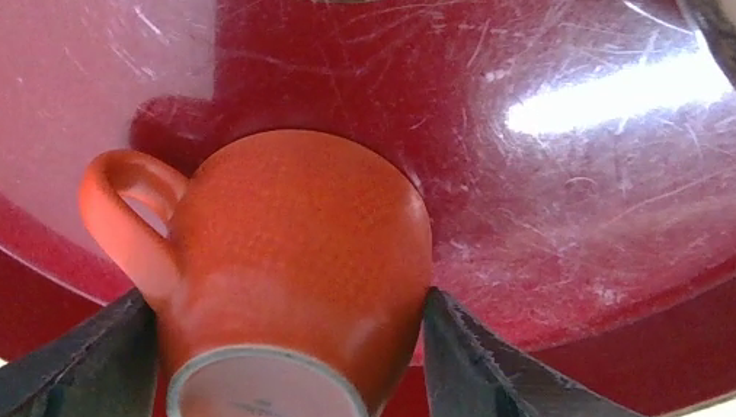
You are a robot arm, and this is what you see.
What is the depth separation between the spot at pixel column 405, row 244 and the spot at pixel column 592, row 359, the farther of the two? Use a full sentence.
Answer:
The depth gap between the spot at pixel column 405, row 244 and the farther spot at pixel column 592, row 359 is 3.6 cm.
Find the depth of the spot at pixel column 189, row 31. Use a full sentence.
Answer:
Looking through the camera, the spot at pixel column 189, row 31 is about 13.3 cm away.
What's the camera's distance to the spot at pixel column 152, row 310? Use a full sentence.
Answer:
The spot at pixel column 152, row 310 lies at roughly 12.6 cm from the camera.
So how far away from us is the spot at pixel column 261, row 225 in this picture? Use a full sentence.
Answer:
In this image, the depth of the spot at pixel column 261, row 225 is roughly 12.2 cm.
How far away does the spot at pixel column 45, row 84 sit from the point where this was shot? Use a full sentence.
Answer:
From where the picture was taken, the spot at pixel column 45, row 84 is about 14.0 cm away.
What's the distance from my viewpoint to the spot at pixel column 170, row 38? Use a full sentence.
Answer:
In this image, the depth of the spot at pixel column 170, row 38 is roughly 13.4 cm.
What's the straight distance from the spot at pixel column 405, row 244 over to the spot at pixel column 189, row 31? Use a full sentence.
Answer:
Taking depth into account, the spot at pixel column 405, row 244 and the spot at pixel column 189, row 31 are 6.6 cm apart.
